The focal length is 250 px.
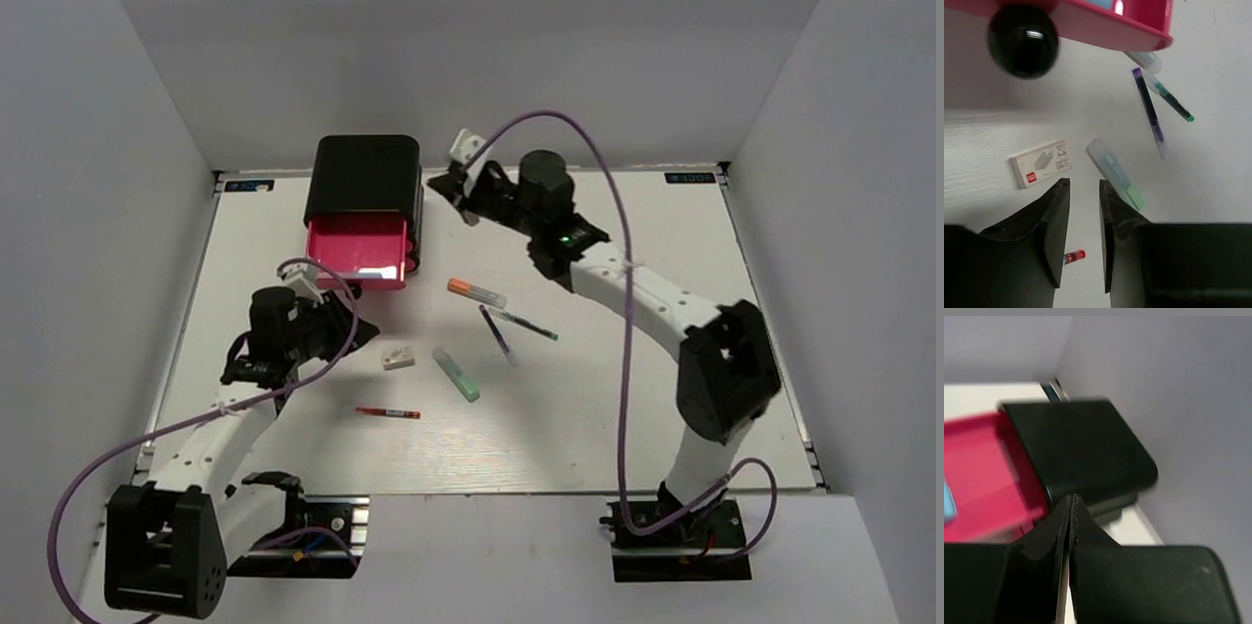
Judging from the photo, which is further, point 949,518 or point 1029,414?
point 1029,414

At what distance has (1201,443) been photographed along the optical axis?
0.457 m

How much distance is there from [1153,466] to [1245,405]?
0.542ft

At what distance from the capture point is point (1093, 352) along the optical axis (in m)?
0.634

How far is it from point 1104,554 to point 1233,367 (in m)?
0.447

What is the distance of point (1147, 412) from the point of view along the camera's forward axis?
0.540 m

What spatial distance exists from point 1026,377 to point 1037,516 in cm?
55.7

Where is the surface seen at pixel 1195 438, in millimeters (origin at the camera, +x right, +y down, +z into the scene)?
(175, -57, 465)

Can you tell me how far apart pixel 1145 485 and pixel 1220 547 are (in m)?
0.205

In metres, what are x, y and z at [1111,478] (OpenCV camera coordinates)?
(0.018, 0.011, 0.344)

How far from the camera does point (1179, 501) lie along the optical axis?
0.518 m

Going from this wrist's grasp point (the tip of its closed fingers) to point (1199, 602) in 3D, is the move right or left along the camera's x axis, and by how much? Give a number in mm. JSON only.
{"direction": "right", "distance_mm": 27}

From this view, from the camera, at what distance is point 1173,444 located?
0.503 m

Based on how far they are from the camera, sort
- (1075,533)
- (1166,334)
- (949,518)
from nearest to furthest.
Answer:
1. (1075,533)
2. (949,518)
3. (1166,334)

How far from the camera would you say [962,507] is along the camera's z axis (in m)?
0.293

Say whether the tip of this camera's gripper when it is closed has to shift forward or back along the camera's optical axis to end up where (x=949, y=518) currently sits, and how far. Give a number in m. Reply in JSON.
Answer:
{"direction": "forward", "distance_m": 0.118}

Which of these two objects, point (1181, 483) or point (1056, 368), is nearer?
point (1181, 483)

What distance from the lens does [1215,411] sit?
0.428 metres

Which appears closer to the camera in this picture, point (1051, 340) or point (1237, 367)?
point (1237, 367)

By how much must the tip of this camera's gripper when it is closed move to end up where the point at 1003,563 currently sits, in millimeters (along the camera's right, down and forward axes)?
(3, -7, -117)

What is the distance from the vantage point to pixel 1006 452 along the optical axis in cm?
35.8

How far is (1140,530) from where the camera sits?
0.540 m

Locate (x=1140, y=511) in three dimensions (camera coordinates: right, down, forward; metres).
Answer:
(0.097, 0.095, 0.581)

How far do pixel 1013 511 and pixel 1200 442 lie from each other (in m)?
0.341

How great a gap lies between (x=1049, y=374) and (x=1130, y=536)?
54.4 centimetres

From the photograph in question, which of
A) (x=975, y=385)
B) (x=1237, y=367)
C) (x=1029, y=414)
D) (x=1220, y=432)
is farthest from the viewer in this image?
(x=975, y=385)

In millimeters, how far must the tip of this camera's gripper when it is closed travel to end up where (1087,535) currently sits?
62
